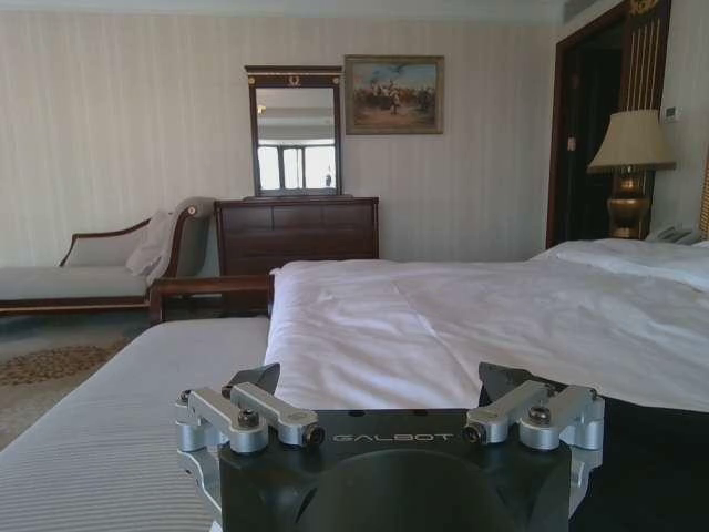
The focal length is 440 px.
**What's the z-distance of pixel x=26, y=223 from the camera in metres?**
3.42 m

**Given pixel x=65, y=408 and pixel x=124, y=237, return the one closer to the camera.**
Pixel x=65, y=408

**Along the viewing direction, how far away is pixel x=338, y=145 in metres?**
3.51 m

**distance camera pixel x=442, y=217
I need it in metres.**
3.74 m

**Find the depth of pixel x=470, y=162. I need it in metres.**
3.69 m

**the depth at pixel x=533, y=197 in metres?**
3.79 m

